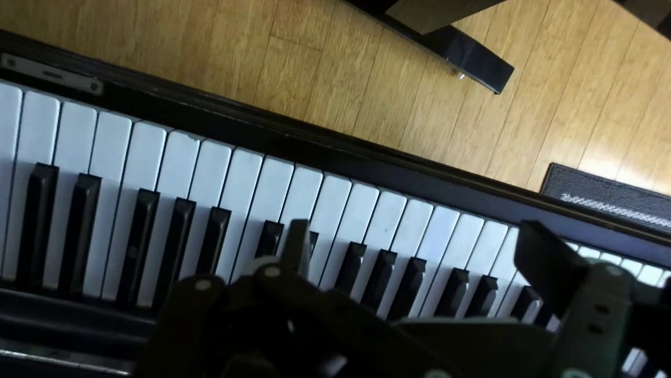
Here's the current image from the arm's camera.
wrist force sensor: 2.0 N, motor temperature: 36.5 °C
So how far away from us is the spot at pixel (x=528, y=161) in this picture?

Approximately 111.2 cm

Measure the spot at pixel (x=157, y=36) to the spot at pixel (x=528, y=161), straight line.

Approximately 104.6 cm

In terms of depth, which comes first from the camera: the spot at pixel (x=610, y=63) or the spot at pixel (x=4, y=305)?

The spot at pixel (x=4, y=305)

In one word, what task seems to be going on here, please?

Playing

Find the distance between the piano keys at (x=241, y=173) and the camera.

Approximately 29.1 cm

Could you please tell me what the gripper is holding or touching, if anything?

The gripper doesn't appear to be holding anything, though it's hard to tell whether it is touching the keys below it.

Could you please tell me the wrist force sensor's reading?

2.0 N

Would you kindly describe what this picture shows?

A dark gripper is seen from above over a keyboard of black and white keys, with a light wooden floor beyond it.

